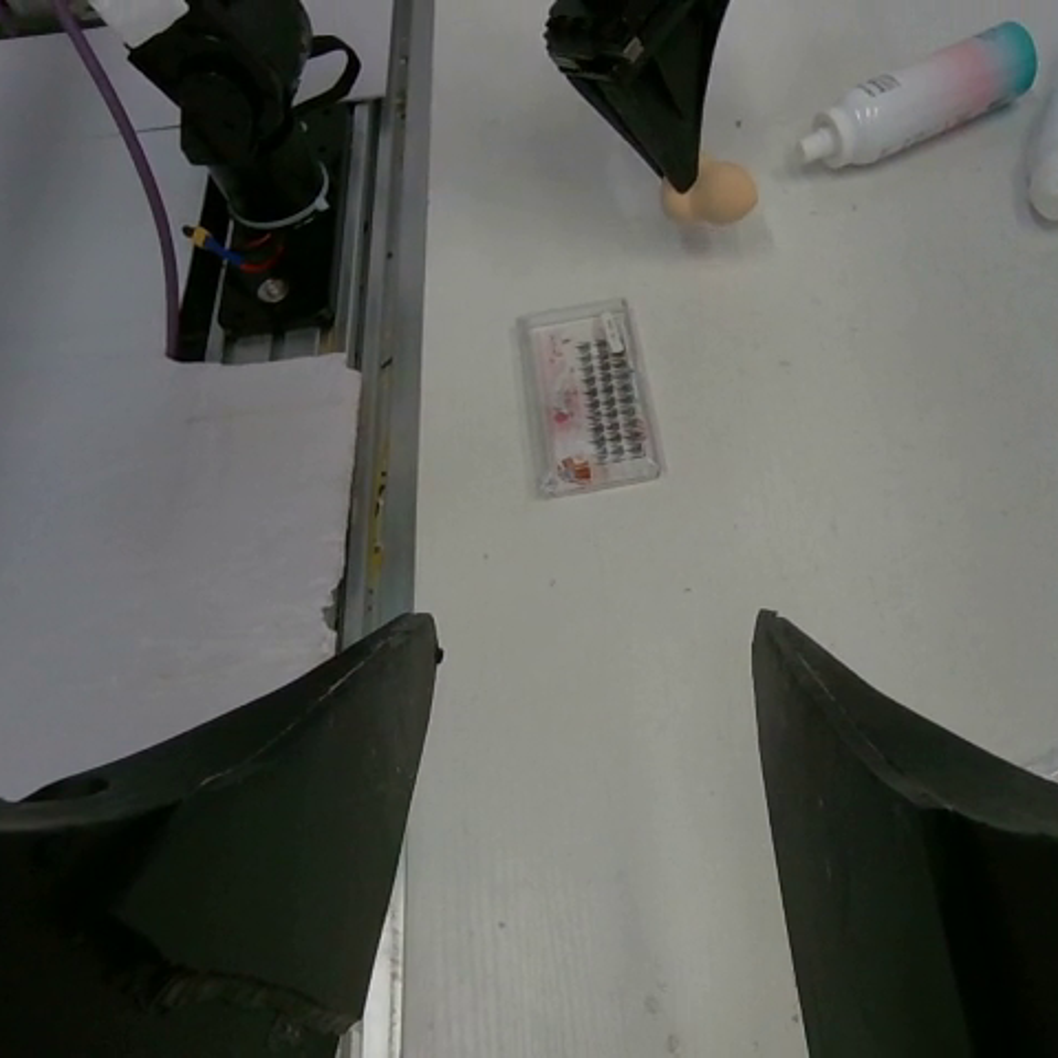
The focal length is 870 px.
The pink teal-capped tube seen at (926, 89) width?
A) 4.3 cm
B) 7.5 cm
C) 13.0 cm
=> A
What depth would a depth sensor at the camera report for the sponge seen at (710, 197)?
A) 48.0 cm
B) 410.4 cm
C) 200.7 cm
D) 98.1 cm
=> A
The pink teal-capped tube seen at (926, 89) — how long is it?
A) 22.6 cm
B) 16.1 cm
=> B
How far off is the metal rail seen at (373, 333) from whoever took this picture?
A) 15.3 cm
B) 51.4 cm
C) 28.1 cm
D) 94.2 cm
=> B
